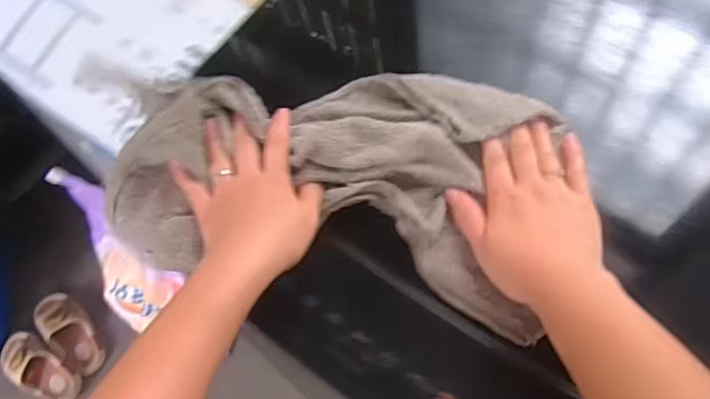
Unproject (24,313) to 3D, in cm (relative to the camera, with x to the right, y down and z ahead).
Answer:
(-87.0, 30.0, 157.1)

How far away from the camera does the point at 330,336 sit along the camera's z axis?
1.478 ft

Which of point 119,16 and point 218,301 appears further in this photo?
point 119,16

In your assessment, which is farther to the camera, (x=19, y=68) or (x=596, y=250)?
(x=19, y=68)

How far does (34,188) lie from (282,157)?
1276 mm

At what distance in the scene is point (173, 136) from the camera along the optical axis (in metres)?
0.486

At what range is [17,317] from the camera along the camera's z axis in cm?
155.6

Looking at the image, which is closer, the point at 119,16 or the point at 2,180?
the point at 119,16

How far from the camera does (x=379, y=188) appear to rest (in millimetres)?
467

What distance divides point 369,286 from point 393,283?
0.059 feet

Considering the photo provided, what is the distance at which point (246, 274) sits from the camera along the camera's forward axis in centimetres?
40.1

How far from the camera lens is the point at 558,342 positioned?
37.1 cm

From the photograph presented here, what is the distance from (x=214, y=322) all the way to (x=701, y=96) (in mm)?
1163

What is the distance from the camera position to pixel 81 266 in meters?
1.634

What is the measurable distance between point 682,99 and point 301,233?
1.097 meters

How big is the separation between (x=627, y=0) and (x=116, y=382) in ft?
3.533

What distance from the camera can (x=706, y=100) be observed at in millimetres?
1185

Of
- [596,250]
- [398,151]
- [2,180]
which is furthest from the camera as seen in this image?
[2,180]

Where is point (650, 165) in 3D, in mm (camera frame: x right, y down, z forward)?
(691, -78, 1394)

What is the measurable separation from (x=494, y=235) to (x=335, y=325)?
0.136 m

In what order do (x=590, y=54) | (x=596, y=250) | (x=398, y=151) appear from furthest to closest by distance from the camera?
1. (x=590, y=54)
2. (x=398, y=151)
3. (x=596, y=250)

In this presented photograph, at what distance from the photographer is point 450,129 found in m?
0.480

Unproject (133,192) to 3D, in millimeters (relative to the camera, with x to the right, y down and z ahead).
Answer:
(-184, -6, 496)
